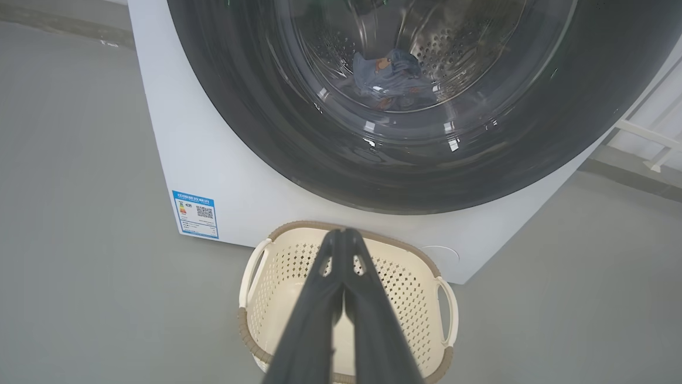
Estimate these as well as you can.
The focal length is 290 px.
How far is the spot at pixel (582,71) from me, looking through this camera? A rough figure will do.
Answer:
Somewhere near 27 cm.
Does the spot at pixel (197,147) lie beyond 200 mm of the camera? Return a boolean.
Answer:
true
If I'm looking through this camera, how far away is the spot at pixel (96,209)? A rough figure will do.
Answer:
Its depth is about 55 cm.
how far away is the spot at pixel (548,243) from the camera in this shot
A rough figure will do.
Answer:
Depth: 76 cm.
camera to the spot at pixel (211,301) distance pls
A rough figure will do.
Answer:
It's 48 cm away.
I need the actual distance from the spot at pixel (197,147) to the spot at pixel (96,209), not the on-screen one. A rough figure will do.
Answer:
Somewhere around 32 cm.
